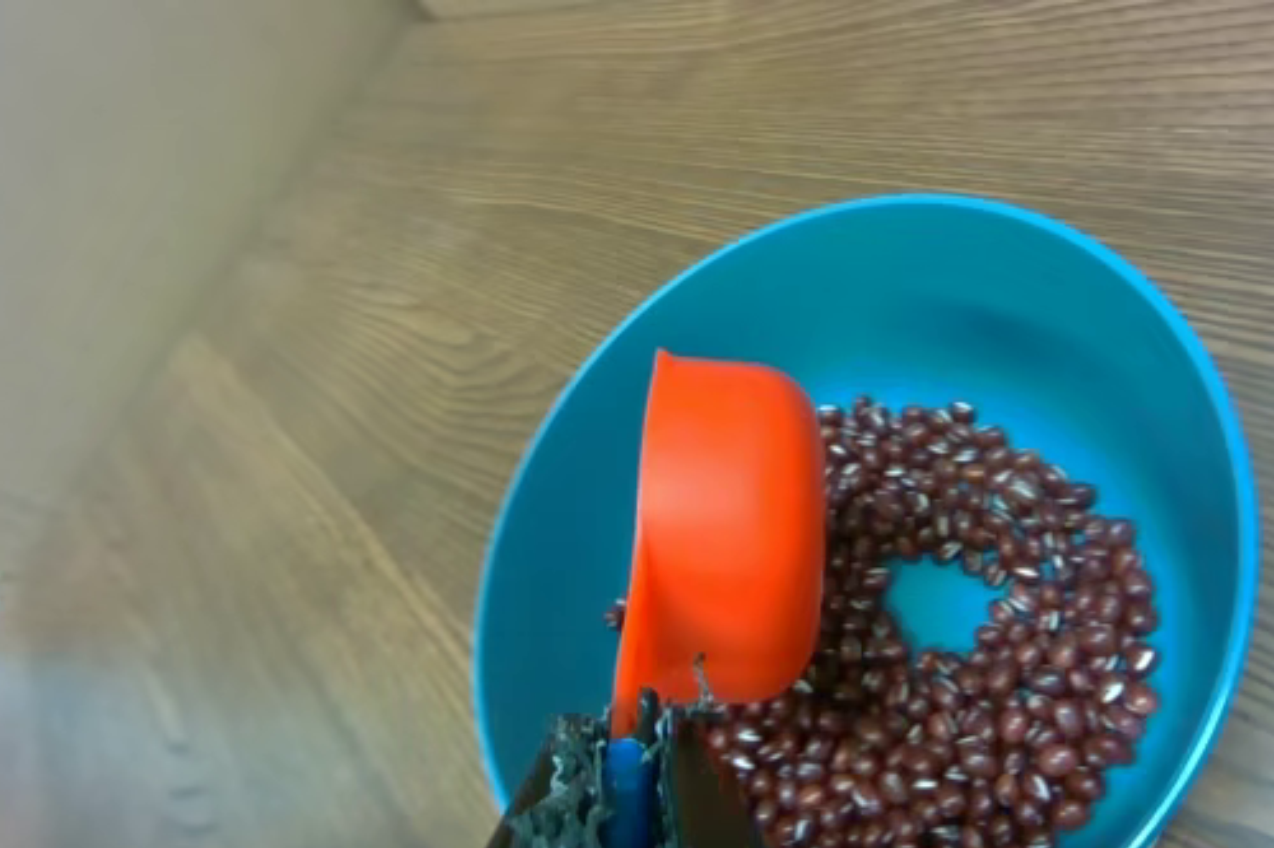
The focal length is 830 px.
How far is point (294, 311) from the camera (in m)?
0.659
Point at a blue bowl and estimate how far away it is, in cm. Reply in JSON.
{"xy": [916, 296], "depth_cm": 20.8}
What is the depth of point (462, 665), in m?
0.359
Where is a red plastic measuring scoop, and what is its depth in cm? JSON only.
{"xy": [722, 609], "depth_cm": 12.5}
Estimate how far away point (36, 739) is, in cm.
58.5
